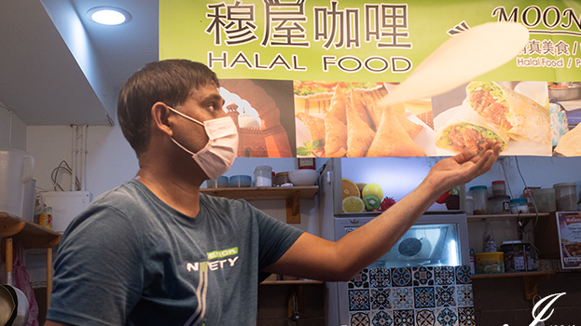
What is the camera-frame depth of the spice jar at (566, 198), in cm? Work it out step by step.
Edge pixels: (565, 182), (565, 211)
True size parallel to the image plane ≈ 21.7 cm
Size in pixels = 211 − 182 = 29 px
Focal length ≈ 520 px
Depth = focal length × true size ÷ size in pixels = 520 × 21.7 ÷ 29 = 389.1 cm
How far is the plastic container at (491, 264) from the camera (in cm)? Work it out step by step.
Edge pixels: (475, 262), (503, 262)
True size parallel to the image plane ≈ 20.7 cm
Size in pixels = 503 − 475 = 28 px
Depth = focal length × true size ÷ size in pixels = 520 × 20.7 ÷ 28 = 384.4 cm
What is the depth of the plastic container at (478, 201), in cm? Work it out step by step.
Edge pixels: (477, 185), (479, 214)
True size parallel to the image plane ≈ 22.3 cm
Size in pixels = √((479 − 477)² + (214 − 185)²) = 29 px
Depth = focal length × true size ÷ size in pixels = 520 × 22.3 ÷ 29 = 399.9 cm
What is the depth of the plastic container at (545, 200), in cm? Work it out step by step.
Edge pixels: (544, 188), (544, 212)
True size parallel to the image plane ≈ 18.5 cm
Size in pixels = 212 − 188 = 24 px
Depth = focal length × true size ÷ size in pixels = 520 × 18.5 ÷ 24 = 400.8 cm
